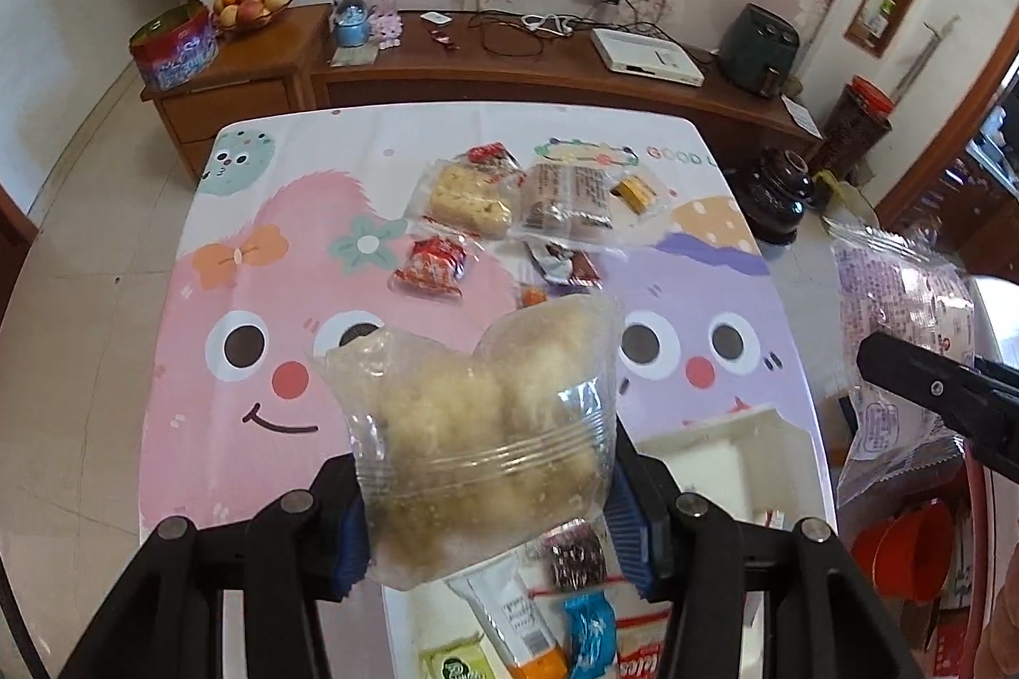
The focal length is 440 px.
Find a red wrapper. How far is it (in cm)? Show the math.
Location: (431, 268)
Opposite edges: (406, 261), (464, 270)
Size in the image = √((464 - 406)² + (270 - 261)²) = 59 px
True size ≈ 5.2 cm
Distance from the camera = focal length × true size / size in the image = 440 × 5.2 / 59 = 38.8 cm
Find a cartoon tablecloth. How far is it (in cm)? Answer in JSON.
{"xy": [262, 282], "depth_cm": 38.1}
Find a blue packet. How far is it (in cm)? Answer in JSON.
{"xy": [589, 635], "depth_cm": 24.2}
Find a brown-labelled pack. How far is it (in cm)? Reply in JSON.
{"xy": [574, 206], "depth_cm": 38.7}
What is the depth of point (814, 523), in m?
0.060
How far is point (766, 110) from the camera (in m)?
1.189
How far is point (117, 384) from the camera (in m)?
0.921
